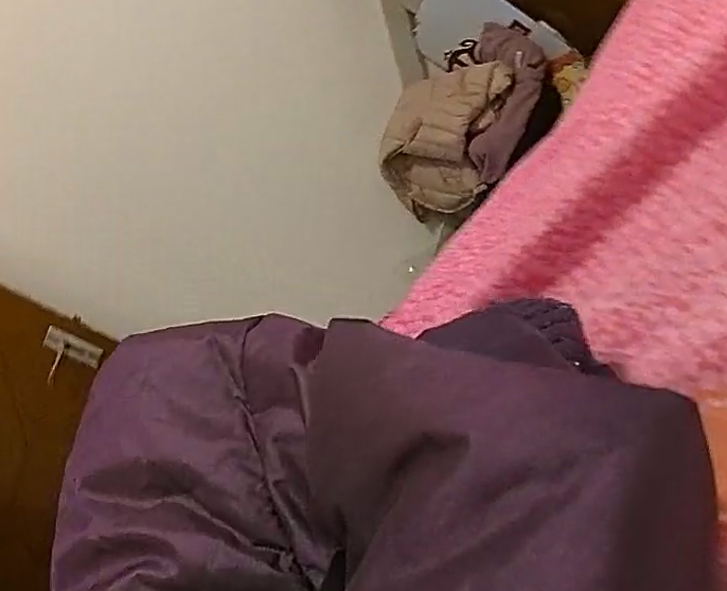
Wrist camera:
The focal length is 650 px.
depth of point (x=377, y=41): 1.56m
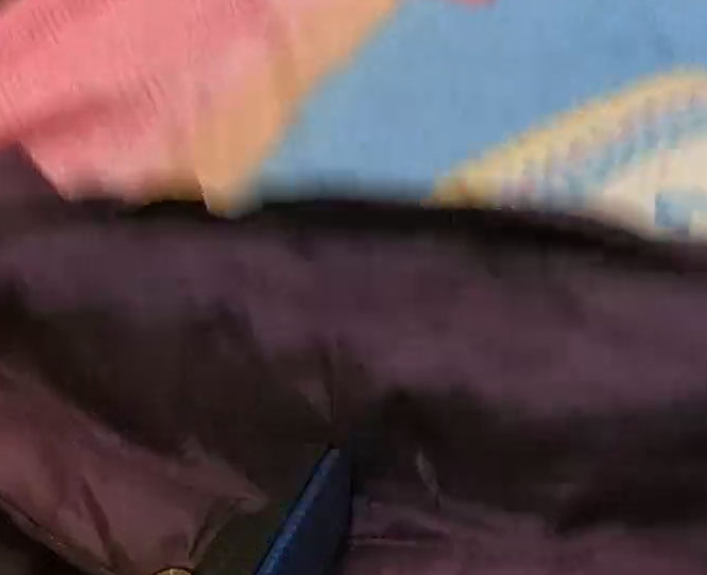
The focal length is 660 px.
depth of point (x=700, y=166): 0.22m
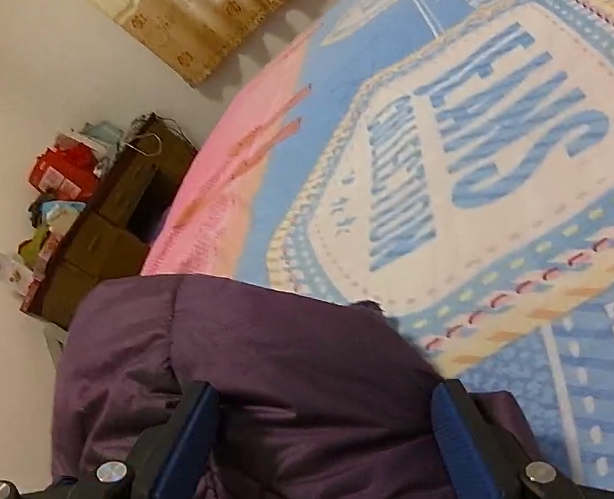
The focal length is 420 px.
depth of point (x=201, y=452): 0.10m
